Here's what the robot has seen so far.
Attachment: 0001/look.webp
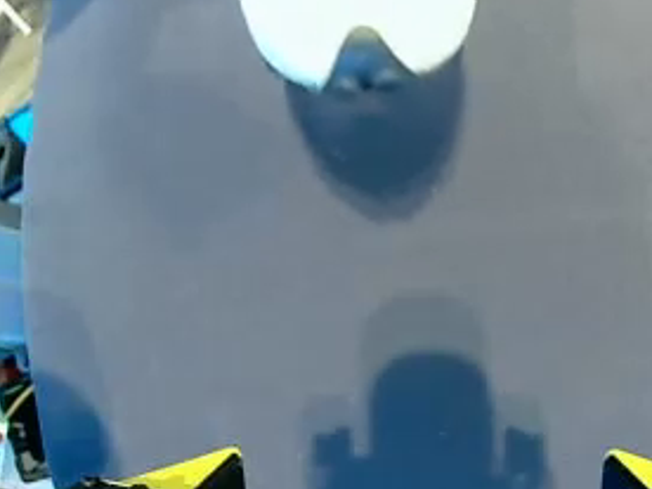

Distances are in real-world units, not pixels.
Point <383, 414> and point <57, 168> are 296 millimetres apart.
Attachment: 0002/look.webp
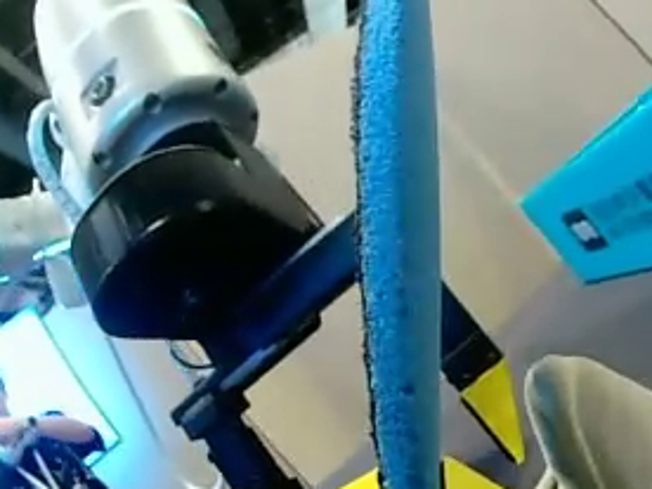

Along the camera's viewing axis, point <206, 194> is 145 millimetres out.
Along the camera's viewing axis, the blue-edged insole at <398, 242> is 63 millimetres out.
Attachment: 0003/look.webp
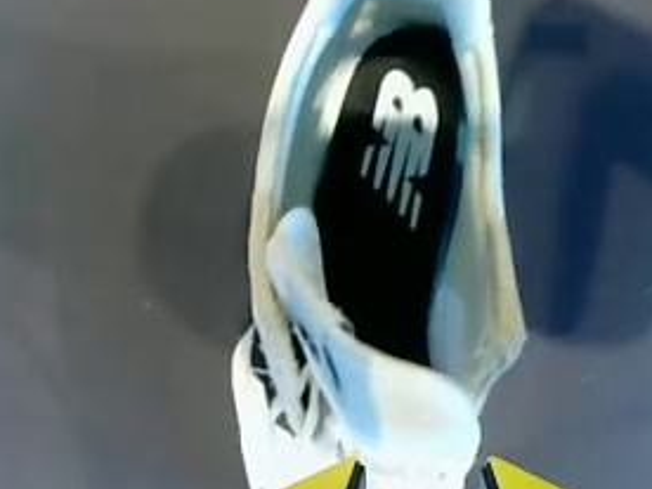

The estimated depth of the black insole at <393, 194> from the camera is 193 millimetres.
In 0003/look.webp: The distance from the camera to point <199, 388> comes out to 246 millimetres.
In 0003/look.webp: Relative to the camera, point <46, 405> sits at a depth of 250 millimetres.
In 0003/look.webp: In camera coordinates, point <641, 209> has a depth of 229 millimetres.
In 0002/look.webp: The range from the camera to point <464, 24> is 1788 millimetres.
